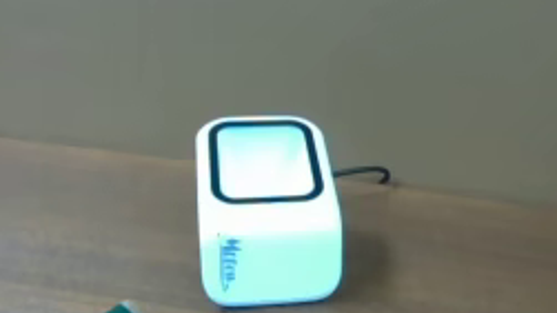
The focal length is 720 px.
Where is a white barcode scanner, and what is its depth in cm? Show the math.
Position in the image: (271, 218)
Edges: (198, 214), (337, 207)
Size in pixels = √((337 - 198)² + (214 - 207)²) = 139 px
Physical size ≈ 8.7 cm
Distance = focal length × physical size / size in pixels = 720 × 8.7 / 139 = 45.1 cm
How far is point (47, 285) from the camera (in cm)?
47.0
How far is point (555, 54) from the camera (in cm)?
57.4
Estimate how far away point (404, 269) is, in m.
0.51
